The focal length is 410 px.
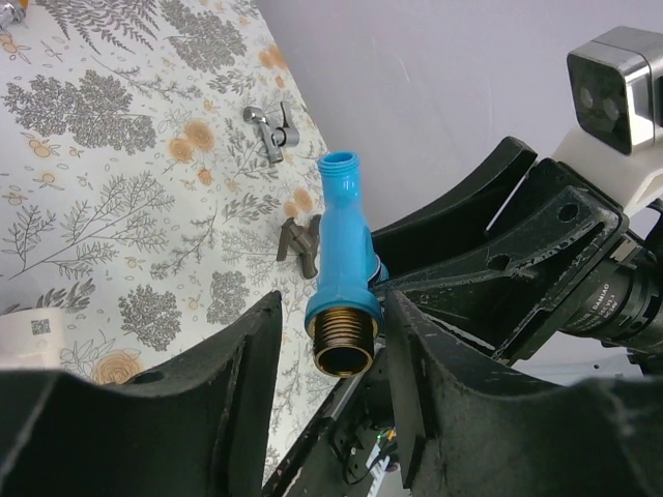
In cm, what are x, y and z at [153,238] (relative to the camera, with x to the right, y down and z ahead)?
(-18.2, -1.1, 39.9)

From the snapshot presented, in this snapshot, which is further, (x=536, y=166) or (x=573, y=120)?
(x=573, y=120)

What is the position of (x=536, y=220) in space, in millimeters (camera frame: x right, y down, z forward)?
(84, -13, 171)

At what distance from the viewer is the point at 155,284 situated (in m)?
0.386

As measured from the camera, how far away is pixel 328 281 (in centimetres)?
14.9

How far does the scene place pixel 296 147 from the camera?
0.646 metres

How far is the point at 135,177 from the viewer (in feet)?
1.320

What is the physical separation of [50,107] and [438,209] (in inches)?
14.03

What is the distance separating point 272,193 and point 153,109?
0.181 metres

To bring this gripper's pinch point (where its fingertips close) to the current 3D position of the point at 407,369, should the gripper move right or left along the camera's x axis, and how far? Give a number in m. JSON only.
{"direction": "right", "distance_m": 0.019}

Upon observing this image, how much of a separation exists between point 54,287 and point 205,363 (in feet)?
1.002

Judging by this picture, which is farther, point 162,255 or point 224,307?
point 224,307

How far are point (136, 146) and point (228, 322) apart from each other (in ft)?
0.679

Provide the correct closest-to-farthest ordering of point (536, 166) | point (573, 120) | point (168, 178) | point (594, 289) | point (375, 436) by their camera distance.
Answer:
point (594, 289), point (536, 166), point (168, 178), point (375, 436), point (573, 120)

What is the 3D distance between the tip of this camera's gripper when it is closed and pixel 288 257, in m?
0.404

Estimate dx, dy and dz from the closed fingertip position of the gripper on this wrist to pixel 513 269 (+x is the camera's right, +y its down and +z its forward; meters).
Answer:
(0.075, -0.011, 0.018)

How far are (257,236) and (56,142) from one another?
23.1cm

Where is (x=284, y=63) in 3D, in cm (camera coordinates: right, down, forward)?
(-9.2, -31.9, 69.3)

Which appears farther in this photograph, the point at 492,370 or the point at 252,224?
the point at 252,224

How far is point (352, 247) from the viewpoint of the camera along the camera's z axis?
16.2cm

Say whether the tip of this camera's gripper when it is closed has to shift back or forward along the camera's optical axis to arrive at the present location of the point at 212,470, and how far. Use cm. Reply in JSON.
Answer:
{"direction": "back", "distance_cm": 8.2}

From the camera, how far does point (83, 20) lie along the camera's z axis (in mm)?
409

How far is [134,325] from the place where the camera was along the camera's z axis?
357 mm

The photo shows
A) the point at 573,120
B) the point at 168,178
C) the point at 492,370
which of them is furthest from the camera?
the point at 573,120

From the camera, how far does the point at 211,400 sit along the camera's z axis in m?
0.064

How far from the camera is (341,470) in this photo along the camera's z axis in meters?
0.497

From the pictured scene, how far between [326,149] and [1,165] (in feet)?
1.598
